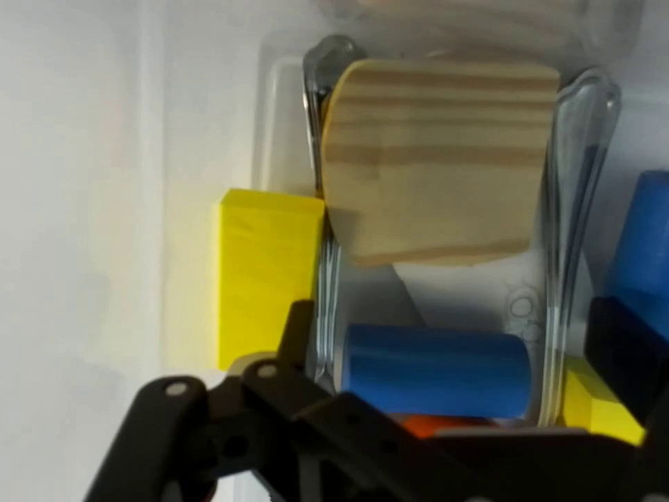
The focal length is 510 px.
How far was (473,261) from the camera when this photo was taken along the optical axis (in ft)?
0.552

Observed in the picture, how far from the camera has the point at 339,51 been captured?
158 mm

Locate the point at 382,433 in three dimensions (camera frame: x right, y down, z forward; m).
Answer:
(0.008, 0.031, 0.087)

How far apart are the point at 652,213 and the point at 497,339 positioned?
6.3 centimetres

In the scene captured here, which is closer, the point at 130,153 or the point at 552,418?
the point at 130,153

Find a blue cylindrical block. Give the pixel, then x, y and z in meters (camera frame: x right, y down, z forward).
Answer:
(435,369), at (0.033, 0.038, 0.165)

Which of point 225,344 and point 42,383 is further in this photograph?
point 42,383

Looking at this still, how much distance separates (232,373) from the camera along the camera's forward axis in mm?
130

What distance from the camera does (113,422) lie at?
8.07 inches

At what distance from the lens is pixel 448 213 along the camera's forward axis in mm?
160

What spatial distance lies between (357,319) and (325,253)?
0.030 metres

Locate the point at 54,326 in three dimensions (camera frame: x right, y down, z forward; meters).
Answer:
(-0.100, 0.027, 0.187)

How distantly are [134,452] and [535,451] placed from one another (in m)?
0.071

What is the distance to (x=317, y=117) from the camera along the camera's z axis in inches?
6.42

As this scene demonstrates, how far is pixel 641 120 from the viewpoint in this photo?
17.3 cm

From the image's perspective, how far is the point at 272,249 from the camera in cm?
15.4

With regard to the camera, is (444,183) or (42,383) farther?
(42,383)

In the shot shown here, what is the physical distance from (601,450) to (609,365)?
2.40 inches

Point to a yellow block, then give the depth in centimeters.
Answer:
[268,272], 15.6 centimeters

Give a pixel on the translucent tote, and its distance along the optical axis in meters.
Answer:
[84, 209], 0.172 meters
